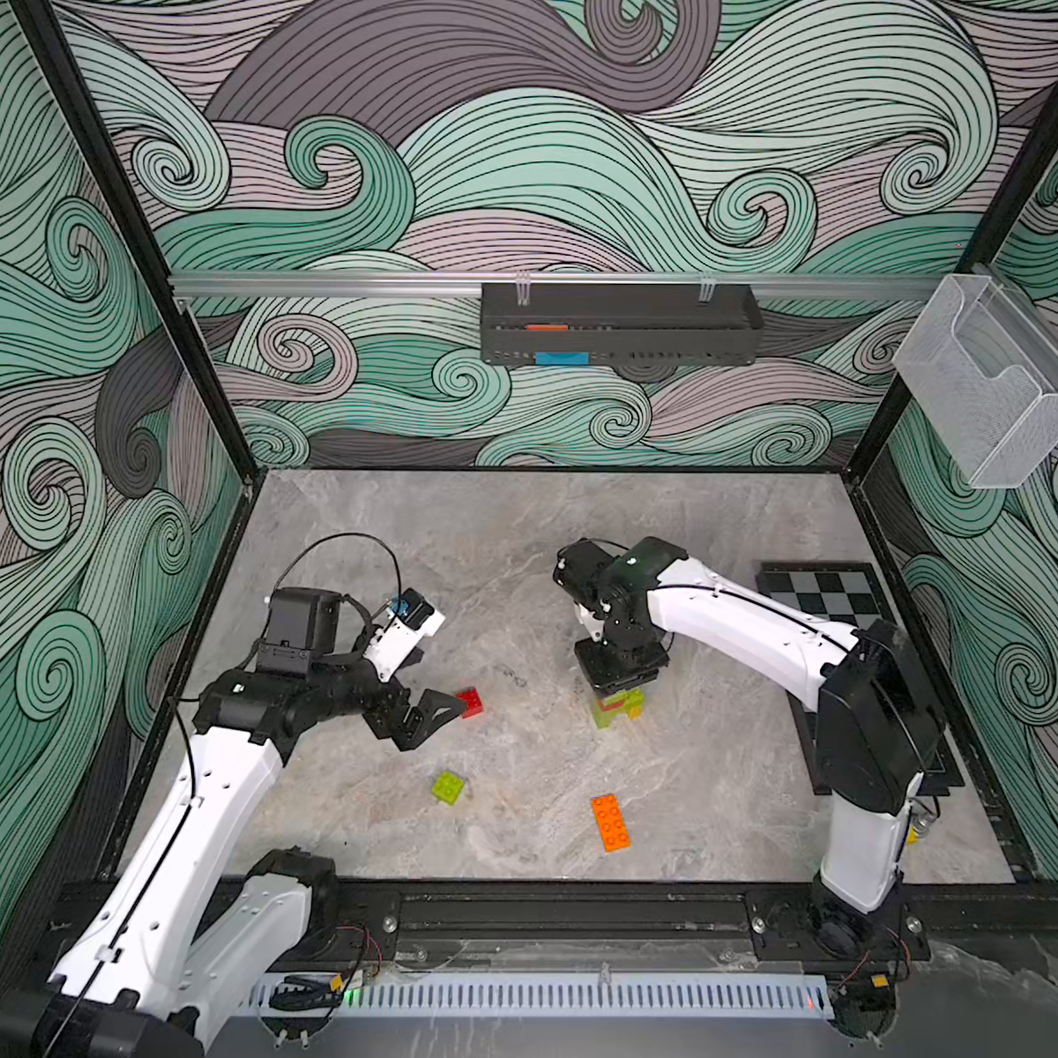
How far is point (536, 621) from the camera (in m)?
1.023
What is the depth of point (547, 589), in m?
1.066
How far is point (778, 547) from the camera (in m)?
1.124
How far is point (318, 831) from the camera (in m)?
0.822
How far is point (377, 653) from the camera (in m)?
0.670
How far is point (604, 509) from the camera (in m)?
1.182
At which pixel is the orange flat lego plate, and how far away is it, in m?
(607, 812), 0.829 m
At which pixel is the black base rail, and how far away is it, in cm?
(365, 916), 75.3 cm
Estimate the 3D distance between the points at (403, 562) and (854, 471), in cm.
89.0
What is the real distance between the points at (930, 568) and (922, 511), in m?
0.097
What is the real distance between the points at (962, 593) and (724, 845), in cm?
55.1
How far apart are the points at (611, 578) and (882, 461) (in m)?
0.832
